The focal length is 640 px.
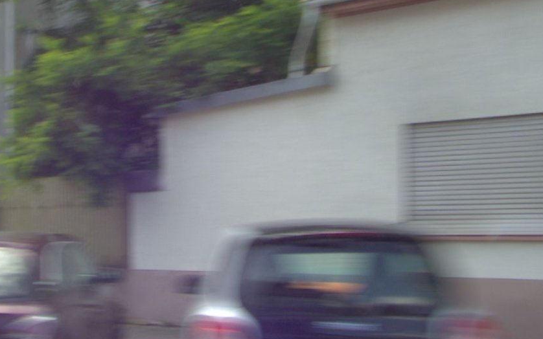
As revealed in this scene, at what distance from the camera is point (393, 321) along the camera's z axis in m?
3.28

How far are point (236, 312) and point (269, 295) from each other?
22 cm

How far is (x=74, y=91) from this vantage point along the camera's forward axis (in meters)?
9.19

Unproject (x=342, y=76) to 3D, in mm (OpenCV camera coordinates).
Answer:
(870, -1153, 8798)

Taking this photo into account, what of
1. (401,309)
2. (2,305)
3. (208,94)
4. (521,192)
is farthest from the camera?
(208,94)

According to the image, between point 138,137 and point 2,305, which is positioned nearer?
point 2,305

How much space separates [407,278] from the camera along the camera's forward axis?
11.0 ft

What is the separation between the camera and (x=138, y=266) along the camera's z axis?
31.4 feet

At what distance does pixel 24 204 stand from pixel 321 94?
5.52m

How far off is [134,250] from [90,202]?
1.06 metres

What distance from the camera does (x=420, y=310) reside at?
3.31 meters

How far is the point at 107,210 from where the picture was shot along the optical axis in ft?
33.1

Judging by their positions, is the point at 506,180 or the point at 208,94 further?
the point at 208,94

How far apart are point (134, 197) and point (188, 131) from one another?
1.32 m

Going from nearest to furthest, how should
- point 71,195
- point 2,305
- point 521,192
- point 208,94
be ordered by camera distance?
point 2,305, point 521,192, point 208,94, point 71,195

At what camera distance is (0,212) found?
35.8ft

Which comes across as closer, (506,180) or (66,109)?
(506,180)

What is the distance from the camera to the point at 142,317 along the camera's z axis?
31.1ft

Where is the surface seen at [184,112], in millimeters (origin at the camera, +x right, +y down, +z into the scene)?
(-1307, -813, 9505)

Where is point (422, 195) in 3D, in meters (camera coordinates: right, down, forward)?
(1.81, 0.32, 8.40)

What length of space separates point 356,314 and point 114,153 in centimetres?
721

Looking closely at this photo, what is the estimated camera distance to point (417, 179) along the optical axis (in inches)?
331

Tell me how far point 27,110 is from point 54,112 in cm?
153
